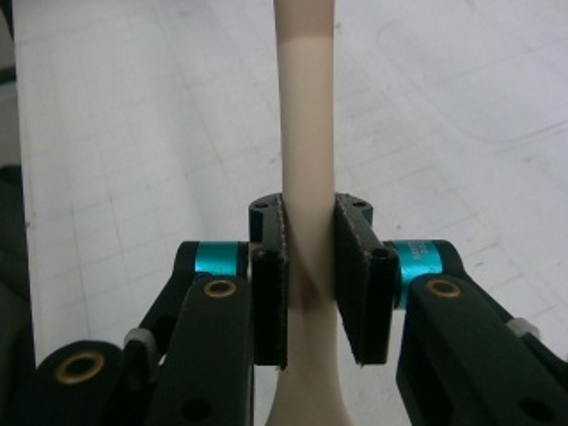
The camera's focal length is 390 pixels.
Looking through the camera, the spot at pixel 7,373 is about 22.0 cm away.
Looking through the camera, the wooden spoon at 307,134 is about 9.2 cm away.
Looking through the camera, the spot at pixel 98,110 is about 27.4 cm away.
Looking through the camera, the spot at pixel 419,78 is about 28.6 cm away.
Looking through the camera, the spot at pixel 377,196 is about 22.9 cm away.
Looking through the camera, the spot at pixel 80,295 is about 20.0 cm away.
